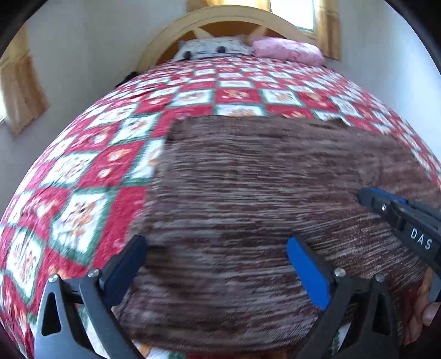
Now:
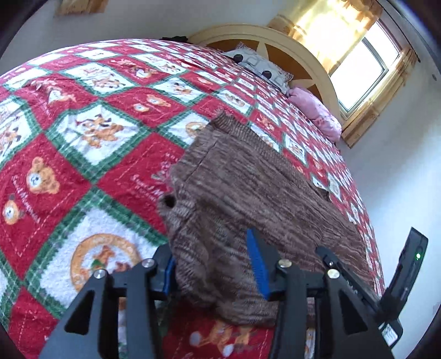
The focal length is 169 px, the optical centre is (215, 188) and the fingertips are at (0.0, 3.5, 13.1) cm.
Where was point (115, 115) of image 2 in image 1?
[87, 195]
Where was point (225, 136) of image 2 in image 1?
[182, 143]
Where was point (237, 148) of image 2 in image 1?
[200, 147]
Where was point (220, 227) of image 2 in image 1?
[200, 256]
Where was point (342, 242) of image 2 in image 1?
[385, 165]
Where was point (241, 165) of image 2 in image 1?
[209, 163]
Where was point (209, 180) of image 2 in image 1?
[169, 210]
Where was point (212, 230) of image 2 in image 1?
[191, 265]
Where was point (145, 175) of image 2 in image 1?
[122, 235]
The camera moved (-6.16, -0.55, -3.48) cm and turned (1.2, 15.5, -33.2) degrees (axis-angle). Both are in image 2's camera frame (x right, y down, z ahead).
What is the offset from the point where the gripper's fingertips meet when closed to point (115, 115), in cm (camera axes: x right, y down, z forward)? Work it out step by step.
Match in image 1: (87, 195)
Lens distortion: too large to triangulate
Depth ≈ 15.4 cm
Right of the camera ≈ -11.4 cm
Down from the camera ≈ -8.3 cm
Offset = (right, down, depth) − fingertips = (-11.4, -8.3, 15.4) − (0.0, 3.5, 13.1) = (-11.4, -11.8, 2.3) cm
Would closing now pinch that exact spot? no
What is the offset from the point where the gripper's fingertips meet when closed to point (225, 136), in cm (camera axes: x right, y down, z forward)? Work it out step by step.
Match in image 1: (182, 143)
Lens distortion: small
Corrected for the turn = (182, 143) rotated by (-1.2, -15.5, 33.2) degrees = (166, 119)
Disparity in x = 166 − 225 = -59 px
Pixels from centre = 166 − 215 = -49 px
Depth = (focal length × move right − pixels from centre × move ahead) / disparity = (169 × (-6.16) − (-49) × (-3.48)) / (-59) = (-1041.04 − 170.52) / (-59) = -1211.56 / (-59) = 20.5 cm
Right of the camera ≈ 1.2 cm
Down from the camera ≈ -6.6 cm
Offset = (right, down, depth) − fingertips = (1.2, -6.6, 20.5) − (0.0, 3.5, 13.1) = (1.2, -10.1, 7.4) cm
Would closing now pinch that exact spot? no
